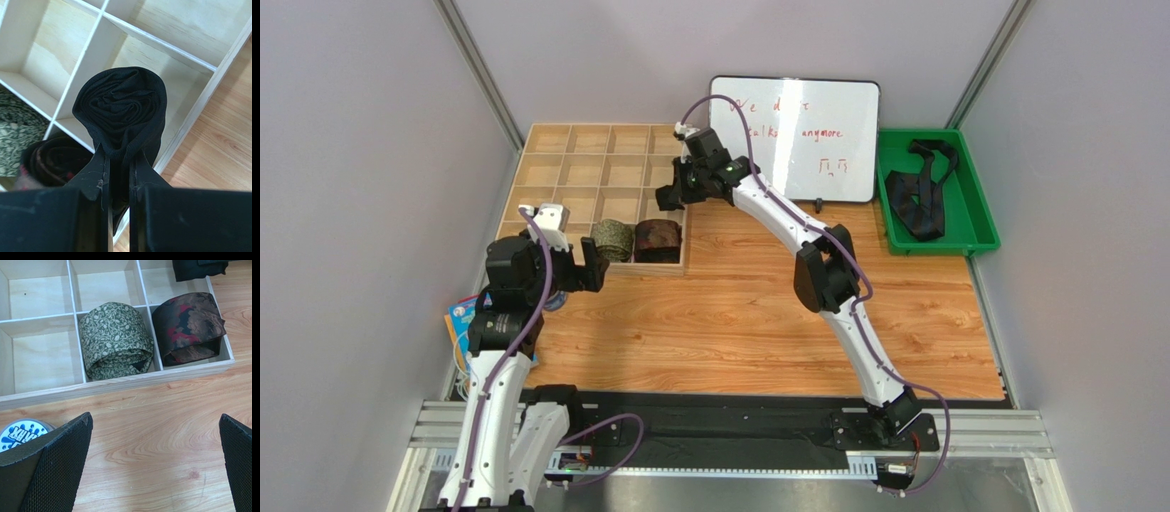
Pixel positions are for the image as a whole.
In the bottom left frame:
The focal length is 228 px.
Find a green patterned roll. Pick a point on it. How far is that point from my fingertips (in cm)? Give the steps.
Where the fingertips would meet: at (155, 417), depth: about 14.9 cm
Green patterned roll: at (114, 339), depth: about 28.5 cm
Forward = object depth - fingertip depth = 28.5 - 14.9 = 13.6 cm
Right of the fingertips: about -5.1 cm
Down from the fingertips: about -8.0 cm
Total distance = sqrt(forward^2 + right^2 + down^2) = sqrt(13.6^2 + (-5.1)^2 + (-8.0)^2) = 16.6 cm
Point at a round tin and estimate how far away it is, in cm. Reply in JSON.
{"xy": [19, 432], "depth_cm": 26.2}
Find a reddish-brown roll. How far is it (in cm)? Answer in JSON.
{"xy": [188, 325], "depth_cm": 30.2}
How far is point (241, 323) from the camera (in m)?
0.424
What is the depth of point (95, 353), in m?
0.291
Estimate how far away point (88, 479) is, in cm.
32.4
